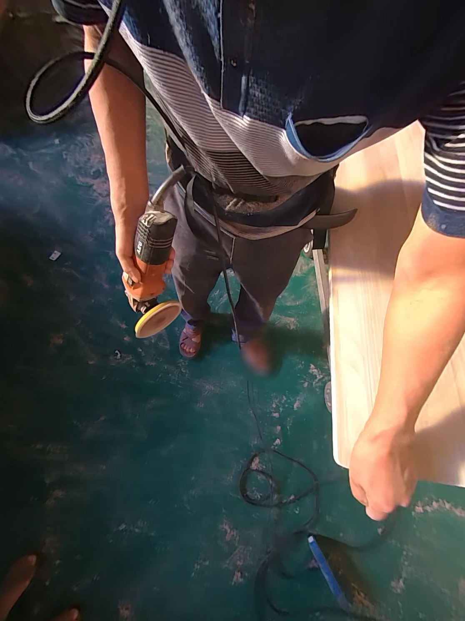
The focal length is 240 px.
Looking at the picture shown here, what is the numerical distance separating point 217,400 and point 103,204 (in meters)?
1.49

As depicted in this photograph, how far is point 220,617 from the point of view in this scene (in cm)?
84.6

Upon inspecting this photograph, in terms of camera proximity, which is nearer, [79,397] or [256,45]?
[256,45]

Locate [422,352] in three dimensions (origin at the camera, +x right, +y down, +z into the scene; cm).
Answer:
(22.1, 4.9, 28.4)

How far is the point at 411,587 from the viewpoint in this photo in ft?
2.92

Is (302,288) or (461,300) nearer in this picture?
(461,300)

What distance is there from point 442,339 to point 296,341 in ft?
3.40

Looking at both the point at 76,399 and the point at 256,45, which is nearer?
the point at 256,45

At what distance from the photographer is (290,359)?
49.36 inches

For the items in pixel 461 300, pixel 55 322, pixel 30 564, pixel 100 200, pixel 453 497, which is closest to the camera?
pixel 461 300

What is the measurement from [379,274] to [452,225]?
35.0 centimetres

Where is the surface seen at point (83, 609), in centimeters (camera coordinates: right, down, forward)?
(-52.9, 106.3, 87.2)

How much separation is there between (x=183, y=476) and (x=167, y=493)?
0.274ft

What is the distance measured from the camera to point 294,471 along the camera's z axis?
1035mm

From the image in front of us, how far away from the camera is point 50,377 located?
45.38 inches

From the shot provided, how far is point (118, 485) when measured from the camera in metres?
1.01

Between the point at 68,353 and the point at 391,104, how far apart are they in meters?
1.45

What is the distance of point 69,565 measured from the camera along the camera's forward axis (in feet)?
2.98

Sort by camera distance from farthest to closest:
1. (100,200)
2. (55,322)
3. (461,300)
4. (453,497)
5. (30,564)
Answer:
(100,200), (55,322), (453,497), (30,564), (461,300)

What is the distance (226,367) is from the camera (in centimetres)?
122.4

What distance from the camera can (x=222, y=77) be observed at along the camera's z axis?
22.2cm

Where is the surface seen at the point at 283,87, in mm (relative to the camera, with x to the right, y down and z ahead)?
(44, -192, 211)

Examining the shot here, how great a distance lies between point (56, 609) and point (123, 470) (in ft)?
1.41
